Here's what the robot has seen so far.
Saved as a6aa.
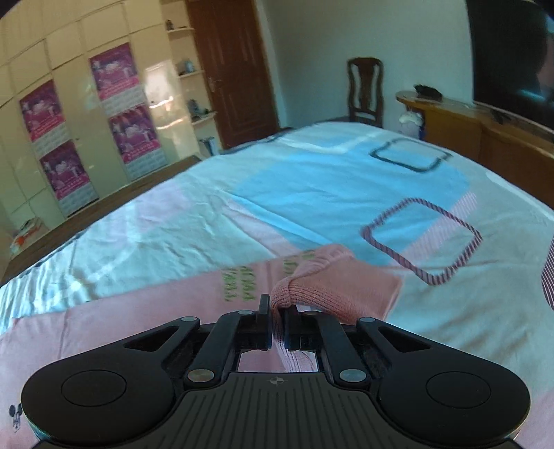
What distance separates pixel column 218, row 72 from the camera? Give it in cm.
It's about 249 centimetres away.
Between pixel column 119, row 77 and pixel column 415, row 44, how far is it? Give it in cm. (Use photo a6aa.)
About 241 centimetres apart.
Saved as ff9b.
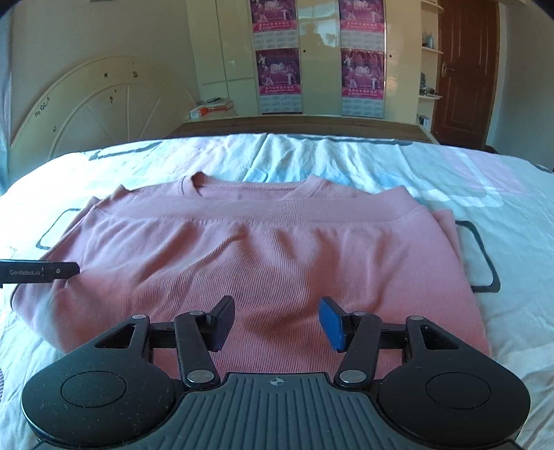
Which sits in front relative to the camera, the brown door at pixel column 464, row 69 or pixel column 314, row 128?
Closer: pixel column 314, row 128
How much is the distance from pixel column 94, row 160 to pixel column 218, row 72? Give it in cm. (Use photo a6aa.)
About 170 centimetres, straight-line.
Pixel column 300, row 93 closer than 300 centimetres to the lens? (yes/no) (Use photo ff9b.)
Yes
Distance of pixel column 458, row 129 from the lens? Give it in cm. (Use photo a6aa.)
Its depth is about 104 centimetres.
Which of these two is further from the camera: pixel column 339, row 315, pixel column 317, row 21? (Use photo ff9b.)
I think pixel column 317, row 21.
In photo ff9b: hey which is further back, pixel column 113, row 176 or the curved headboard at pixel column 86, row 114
the curved headboard at pixel column 86, row 114
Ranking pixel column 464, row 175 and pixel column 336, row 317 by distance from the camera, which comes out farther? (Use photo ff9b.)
pixel column 464, row 175
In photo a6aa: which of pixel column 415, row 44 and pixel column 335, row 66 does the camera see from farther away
Pixel column 335, row 66, it's more distant.
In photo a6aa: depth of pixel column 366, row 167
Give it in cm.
The depth is 36 centimetres.
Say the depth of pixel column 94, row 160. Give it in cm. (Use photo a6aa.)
It's about 184 centimetres away.
